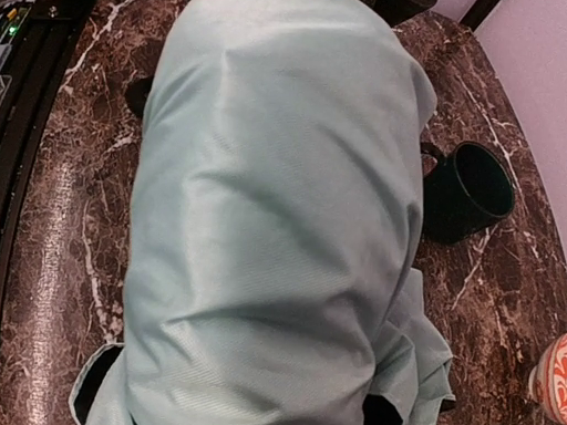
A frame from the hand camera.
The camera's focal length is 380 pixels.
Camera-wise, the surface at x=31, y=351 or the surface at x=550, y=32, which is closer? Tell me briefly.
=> The surface at x=31, y=351, it seems.
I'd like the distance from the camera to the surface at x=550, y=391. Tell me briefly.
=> 30.3 cm, roughly.
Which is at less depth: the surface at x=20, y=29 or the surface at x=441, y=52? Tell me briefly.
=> The surface at x=20, y=29, I think.
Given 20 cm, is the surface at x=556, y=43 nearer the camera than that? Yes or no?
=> no
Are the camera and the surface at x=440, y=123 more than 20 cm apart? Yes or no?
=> yes
